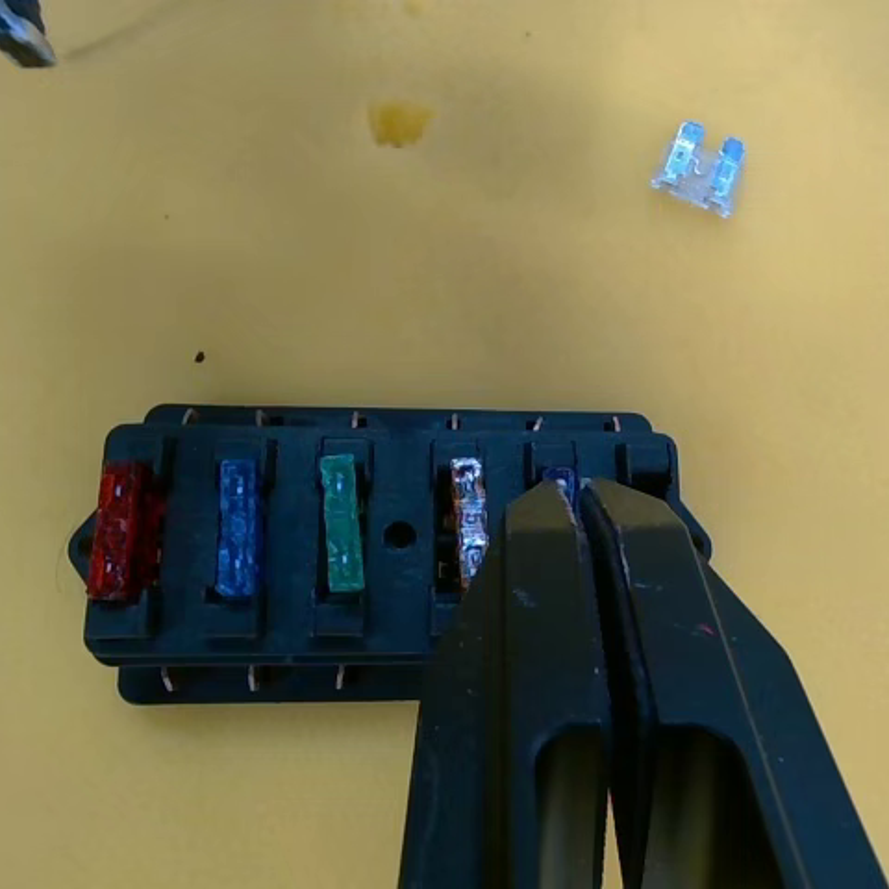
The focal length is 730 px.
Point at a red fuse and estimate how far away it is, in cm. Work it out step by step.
Location: (123, 573)
Edges: (119, 600), (136, 464)
Apparent size = √((136 − 119)² + (600 − 464)²) = 137 px
Real size ≈ 2.0 cm
Depth = focal length × real size / apparent size = 730 × 2.0 / 137 = 10.7 cm
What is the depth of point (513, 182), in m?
0.156
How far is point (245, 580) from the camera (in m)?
0.107
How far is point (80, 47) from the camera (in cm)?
14.9
